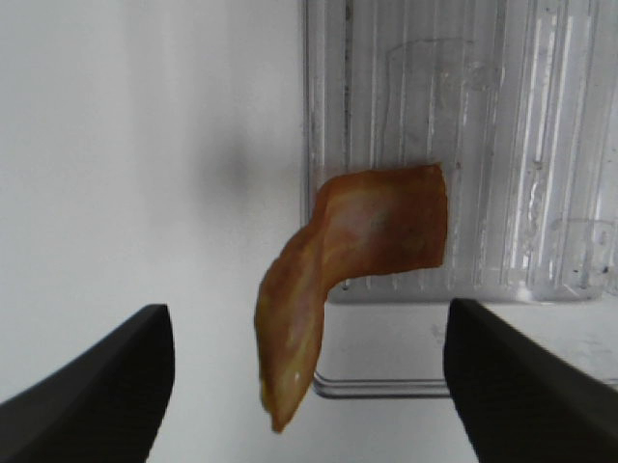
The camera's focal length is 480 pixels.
1. please estimate depth for the spot at (536, 232)
A) 0.195 m
B) 0.021 m
C) 0.044 m
D) 0.093 m
A)
2. Please tell me the depth of the spot at (428, 129) as seen from the camera.
A) 0.423 m
B) 0.280 m
C) 0.185 m
D) 0.641 m
C)
3. What depth does the camera see the spot at (453, 125) at?
A) 0.085 m
B) 0.185 m
C) 0.402 m
B)
4. How far away does the spot at (210, 264) sit from the point where this was shot?
A) 0.775 m
B) 0.391 m
C) 0.100 m
D) 0.198 m
D)
5. Looking at this photo, what's the depth of the spot at (480, 290)?
A) 0.202 m
B) 0.737 m
C) 1.407 m
D) 0.386 m
A)
